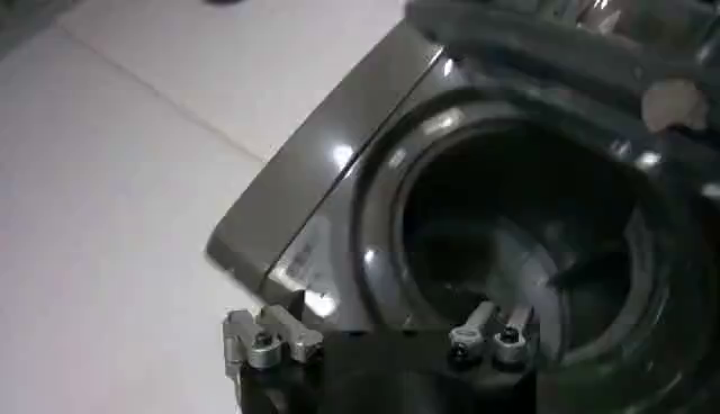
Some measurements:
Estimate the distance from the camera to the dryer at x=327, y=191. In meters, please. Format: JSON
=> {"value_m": 0.67}
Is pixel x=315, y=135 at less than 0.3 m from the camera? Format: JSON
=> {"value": false}
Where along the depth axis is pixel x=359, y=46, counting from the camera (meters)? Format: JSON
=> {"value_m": 2.04}
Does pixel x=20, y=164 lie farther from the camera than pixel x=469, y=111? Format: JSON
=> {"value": true}
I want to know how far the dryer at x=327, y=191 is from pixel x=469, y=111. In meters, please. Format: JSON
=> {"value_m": 0.29}
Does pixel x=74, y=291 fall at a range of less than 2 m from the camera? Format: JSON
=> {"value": true}
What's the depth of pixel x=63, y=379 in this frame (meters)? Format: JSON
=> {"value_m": 1.41}
